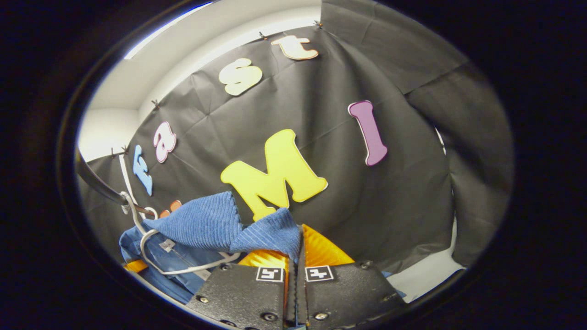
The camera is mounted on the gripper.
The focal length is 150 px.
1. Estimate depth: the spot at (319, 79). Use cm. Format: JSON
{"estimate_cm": 52.1}
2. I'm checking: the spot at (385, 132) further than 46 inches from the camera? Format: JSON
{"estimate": false}
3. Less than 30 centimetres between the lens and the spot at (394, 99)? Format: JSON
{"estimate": false}
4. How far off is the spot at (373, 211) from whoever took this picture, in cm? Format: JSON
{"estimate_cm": 56.8}
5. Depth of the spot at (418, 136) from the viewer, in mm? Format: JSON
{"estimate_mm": 490}
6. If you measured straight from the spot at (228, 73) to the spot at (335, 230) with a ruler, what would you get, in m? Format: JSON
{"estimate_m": 0.989}
